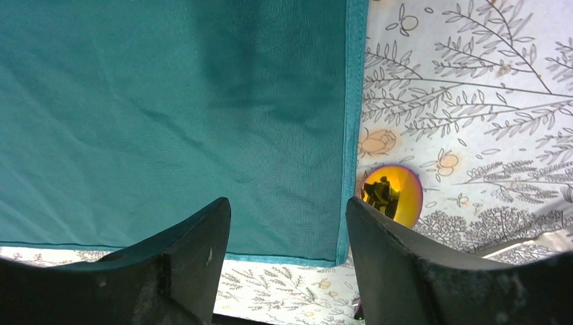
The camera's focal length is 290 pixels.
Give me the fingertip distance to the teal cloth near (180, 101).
Looks like 8.3 centimetres.
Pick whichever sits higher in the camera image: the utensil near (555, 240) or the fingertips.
In the camera image, the fingertips appear higher than the utensil near (555, 240).
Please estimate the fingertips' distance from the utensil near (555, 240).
It measures 19.1 centimetres.
